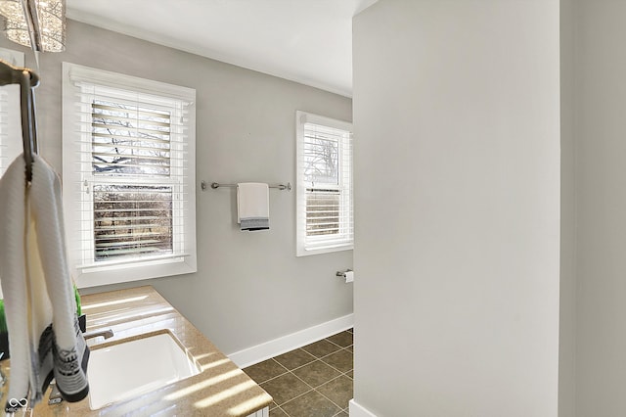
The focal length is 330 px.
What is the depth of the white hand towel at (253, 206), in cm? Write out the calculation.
Opposite edges: (253, 182), (253, 230)
Actual size ≈ 38.1 cm
Apparent size = 230 − 182 = 48 px
Depth = focal length × actual size / apparent size = 330 × 38.1 / 48 = 261.9 cm
